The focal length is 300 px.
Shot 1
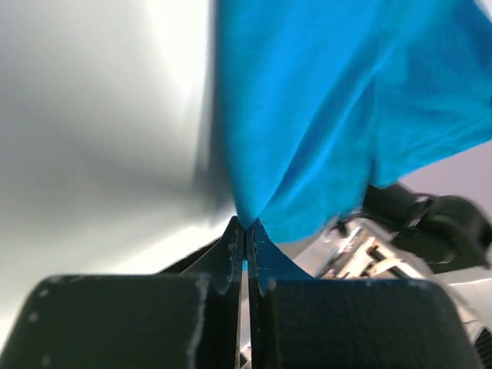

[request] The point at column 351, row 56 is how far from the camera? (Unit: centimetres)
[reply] 15.0
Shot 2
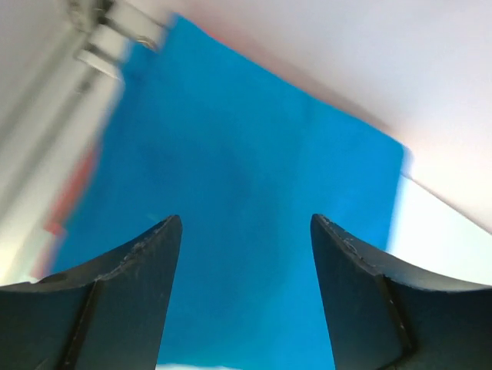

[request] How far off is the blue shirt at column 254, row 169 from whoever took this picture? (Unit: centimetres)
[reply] 22.7
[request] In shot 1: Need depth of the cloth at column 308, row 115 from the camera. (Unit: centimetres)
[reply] 15.3
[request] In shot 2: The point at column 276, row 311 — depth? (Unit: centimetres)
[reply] 21.6
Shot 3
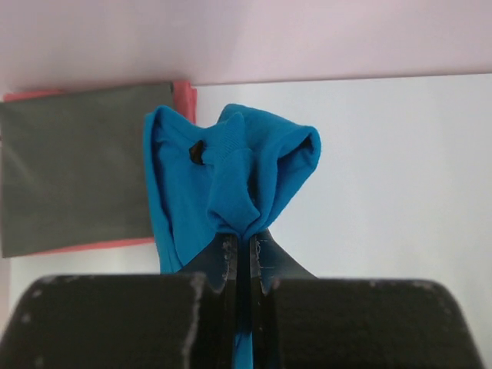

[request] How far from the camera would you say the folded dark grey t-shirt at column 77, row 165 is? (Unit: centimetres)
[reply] 36.8
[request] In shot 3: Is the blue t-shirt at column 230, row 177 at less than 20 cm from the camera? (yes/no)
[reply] yes
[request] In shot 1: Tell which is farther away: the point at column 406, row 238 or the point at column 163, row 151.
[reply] point at column 406, row 238
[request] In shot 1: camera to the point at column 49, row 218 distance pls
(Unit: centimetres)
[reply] 8.1
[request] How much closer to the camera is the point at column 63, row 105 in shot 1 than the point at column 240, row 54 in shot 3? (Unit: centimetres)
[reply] 29.5
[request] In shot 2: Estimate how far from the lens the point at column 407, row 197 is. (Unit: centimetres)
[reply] 33.0
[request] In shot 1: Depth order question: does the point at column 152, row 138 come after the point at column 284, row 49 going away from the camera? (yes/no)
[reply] no
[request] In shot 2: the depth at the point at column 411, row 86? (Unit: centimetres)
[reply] 22.2
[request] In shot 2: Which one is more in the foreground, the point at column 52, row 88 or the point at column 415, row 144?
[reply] point at column 52, row 88
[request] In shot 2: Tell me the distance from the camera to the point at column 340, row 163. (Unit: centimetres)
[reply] 25.3
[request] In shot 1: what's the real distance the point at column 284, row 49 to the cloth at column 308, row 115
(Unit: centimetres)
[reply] 4.8
